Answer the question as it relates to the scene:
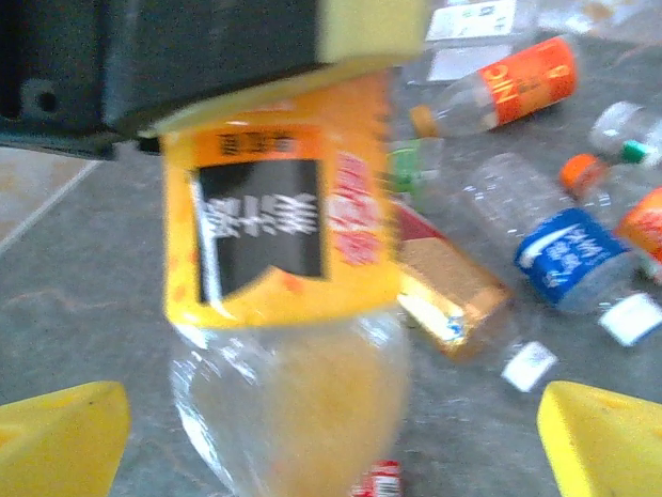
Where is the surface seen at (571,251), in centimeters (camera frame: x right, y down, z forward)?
(15.7, 0.2, 27.0)

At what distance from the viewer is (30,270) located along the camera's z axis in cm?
52.6

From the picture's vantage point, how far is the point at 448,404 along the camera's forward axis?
302 mm

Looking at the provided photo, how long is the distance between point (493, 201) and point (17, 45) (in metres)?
0.304

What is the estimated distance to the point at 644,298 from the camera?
0.845 feet

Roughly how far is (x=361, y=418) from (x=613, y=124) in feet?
1.167

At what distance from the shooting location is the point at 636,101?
391 mm

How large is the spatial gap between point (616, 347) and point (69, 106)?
1.117ft

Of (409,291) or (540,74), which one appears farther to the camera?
(540,74)

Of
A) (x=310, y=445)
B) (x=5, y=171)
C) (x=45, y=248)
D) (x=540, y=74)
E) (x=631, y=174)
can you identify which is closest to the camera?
(x=310, y=445)

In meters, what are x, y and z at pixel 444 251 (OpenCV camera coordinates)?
(0.081, 0.002, 0.298)

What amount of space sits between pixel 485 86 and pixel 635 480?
1.250ft

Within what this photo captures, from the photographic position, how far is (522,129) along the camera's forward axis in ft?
1.352

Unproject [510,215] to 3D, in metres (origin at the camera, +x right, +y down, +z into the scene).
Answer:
(0.133, -0.024, 0.306)

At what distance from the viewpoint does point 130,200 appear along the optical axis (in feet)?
1.779

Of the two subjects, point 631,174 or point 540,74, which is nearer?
point 631,174

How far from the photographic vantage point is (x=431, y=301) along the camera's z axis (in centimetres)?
28.0

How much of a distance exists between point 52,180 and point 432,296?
65.7 cm

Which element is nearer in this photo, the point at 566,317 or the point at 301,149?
the point at 301,149

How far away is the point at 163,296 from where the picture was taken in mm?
438

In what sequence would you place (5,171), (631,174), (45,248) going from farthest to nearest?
1. (5,171)
2. (45,248)
3. (631,174)

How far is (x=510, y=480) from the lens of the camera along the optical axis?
0.876ft

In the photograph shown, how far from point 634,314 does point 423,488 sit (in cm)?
17.5
